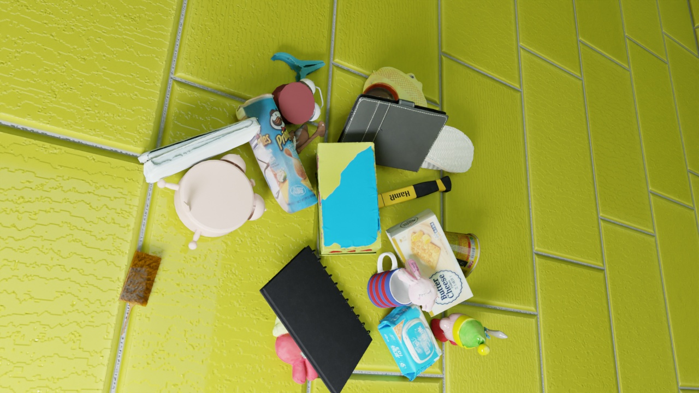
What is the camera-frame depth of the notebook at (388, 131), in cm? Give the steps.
Edge pixels: (346, 119), (432, 145)
True size across the view ≈ 19.1 cm
Apparent size = √((432 - 346)² + (145 - 119)²) = 90 px
Focal length ≈ 500 px
Distance from the camera = focal length × true size / apparent size = 500 × 19.1 / 90 = 106.1 cm
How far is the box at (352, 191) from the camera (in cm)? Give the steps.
Edge pixels: (346, 143), (350, 253)
True size across the view ≈ 22.2 cm
Apparent size = √((350 - 346)² + (253 - 143)²) = 110 px
Distance from the camera = focal length × true size / apparent size = 500 × 22.2 / 110 = 100.9 cm
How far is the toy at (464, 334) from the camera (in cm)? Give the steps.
Edge pixels: (443, 317), (506, 338)
True size across the view ≈ 14.3 cm
Apparent size = √((506 - 443)² + (338 - 317)²) = 66 px
Distance from the camera = focal length × true size / apparent size = 500 × 14.3 / 66 = 108.3 cm
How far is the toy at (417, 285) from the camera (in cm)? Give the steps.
Edge pixels: (399, 268), (433, 306)
True size across the view ≈ 9.9 cm
Apparent size = √((433 - 399)² + (306 - 268)²) = 51 px
Distance from the camera = focal length × true size / apparent size = 500 × 9.9 / 51 = 97.1 cm
